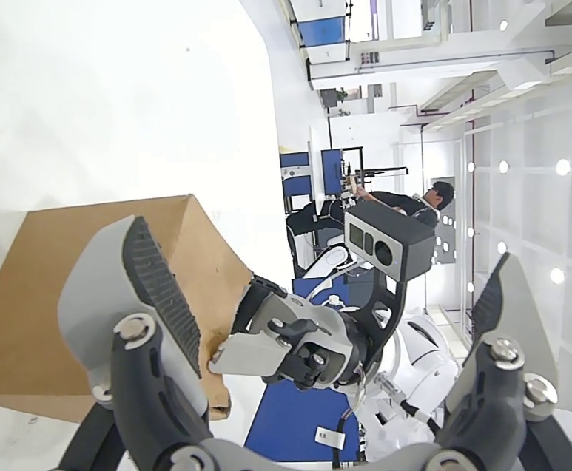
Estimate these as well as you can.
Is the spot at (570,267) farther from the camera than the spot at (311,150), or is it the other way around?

the spot at (570,267)

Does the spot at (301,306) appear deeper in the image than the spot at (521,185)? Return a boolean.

false

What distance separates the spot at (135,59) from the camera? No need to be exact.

approx. 10 inches

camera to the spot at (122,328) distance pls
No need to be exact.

approx. 3 inches

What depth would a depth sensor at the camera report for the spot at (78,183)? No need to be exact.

approx. 8 inches

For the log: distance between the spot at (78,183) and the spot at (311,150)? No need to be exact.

approx. 85 inches

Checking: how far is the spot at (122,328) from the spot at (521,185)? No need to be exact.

approx. 257 inches

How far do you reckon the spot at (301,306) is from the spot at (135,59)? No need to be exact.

approx. 9 inches

